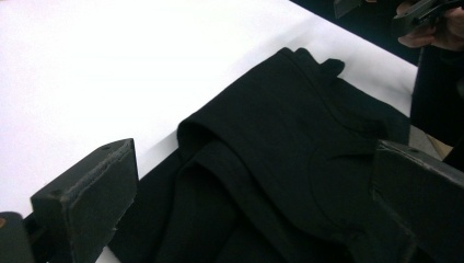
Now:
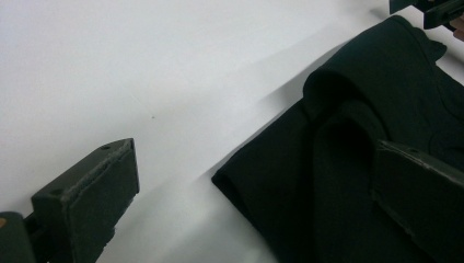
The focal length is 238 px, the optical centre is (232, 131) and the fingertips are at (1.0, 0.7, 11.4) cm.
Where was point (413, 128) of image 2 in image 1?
[287, 150]
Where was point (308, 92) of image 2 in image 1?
[181, 138]
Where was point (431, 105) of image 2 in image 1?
[317, 123]
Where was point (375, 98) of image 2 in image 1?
[233, 135]
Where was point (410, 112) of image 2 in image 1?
[285, 136]
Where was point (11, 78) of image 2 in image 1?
out of view
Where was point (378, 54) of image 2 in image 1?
[250, 91]
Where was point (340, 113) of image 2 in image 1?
[194, 157]
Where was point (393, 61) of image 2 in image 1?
[268, 94]
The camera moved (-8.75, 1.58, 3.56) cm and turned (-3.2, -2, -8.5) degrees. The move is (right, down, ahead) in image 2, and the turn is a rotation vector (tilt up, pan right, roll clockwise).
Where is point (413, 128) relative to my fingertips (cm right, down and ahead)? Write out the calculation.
Match in image 1: (287, 150)
Lens distortion: small
With the camera's turn undone = (287, 150) rotated by (3.2, 2, 8.5) degrees = (293, 145)
Shift in x = 293 − 413 = -120 px
Pixels from centre = 293 − 232 = 61 px
Depth = (focal length × move right − pixels from centre × move ahead) / shift = (238 × (-8.75) − 61 × 3.56) / (-120) = (-2082.5 − 217.16) / (-120) = -2299.66 / (-120) = 19.2 cm
Right of the camera ≈ 14.8 cm
Down from the camera ≈ -0.2 cm
From the fingertips = (right, down, depth) − fingertips = (14.8, -0.2, 19.2) − (1.0, 0.7, 11.4) = (13.8, -0.9, 7.8) cm
Between the fingers? no
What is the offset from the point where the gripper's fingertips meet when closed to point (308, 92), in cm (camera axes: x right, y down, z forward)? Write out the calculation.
Match in image 1: (181, 138)
Lens distortion: small
With the camera's turn undone = (181, 138) rotated by (3.2, 2, 8.5) degrees = (190, 118)
Shift in x = 190 − 308 = -118 px
Pixels from centre = 190 − 232 = -42 px
Depth = (focal length × move right − pixels from centre × move ahead) / shift = (238 × (-8.75) − (-42) × 3.56) / (-118) = (-2082.5 − (-149.52)) / (-118) = -1932.98 / (-118) = 16.4 cm
Right of the camera = (x − centre x) × depth / focal length = (308 − 232) × 16.4 / 238 = 5.2 cm
Down from the camera = (y − centre y) × depth / focal length = (92 − 131) × 16.4 / 238 = -2.7 cm
From the fingertips = (right, down, depth) − fingertips = (5.2, -2.7, 16.4) − (1.0, 0.7, 11.4) = (4.2, -3.4, 5.0) cm
Between the fingers? no
